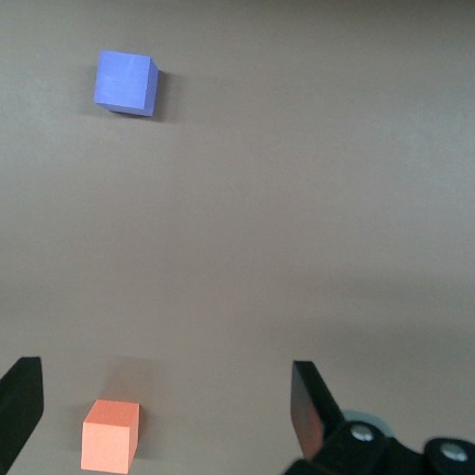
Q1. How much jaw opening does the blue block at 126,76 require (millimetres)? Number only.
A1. 68

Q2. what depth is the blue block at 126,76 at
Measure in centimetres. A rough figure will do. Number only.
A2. 48

